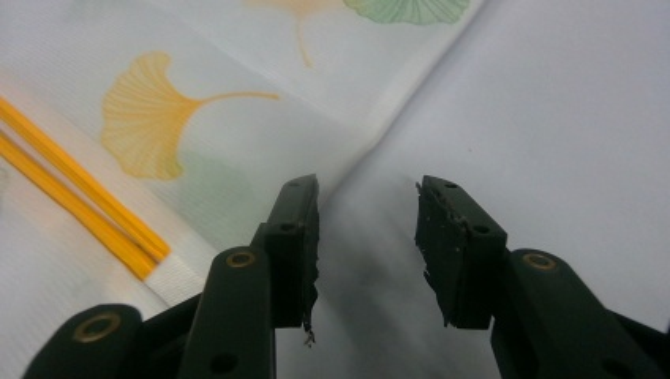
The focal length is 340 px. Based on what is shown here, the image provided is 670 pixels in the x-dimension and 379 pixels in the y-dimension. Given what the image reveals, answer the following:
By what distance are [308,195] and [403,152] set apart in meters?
0.056

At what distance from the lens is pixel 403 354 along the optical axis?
0.104 meters

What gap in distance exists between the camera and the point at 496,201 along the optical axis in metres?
0.122

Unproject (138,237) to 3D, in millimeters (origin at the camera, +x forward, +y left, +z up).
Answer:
(111, 63, -16)

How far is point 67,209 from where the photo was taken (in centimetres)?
11.4

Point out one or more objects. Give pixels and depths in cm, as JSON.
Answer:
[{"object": "orange zipper", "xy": [81, 207], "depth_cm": 11.4}]

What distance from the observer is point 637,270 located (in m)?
0.115

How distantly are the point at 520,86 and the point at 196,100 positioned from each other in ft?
0.440

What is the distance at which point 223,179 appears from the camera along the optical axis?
12.0 centimetres

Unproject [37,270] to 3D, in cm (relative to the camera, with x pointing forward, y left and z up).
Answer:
(10.7, 9.3, -2.6)

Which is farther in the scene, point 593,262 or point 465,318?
point 593,262

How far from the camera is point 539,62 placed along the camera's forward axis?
0.153 metres

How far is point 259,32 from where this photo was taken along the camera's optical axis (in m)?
0.150

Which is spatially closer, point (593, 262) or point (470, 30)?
point (593, 262)

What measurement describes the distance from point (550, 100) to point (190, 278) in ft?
0.507

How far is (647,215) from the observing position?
0.123 meters

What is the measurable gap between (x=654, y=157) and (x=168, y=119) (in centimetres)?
18.9

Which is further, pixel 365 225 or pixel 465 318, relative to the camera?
pixel 365 225
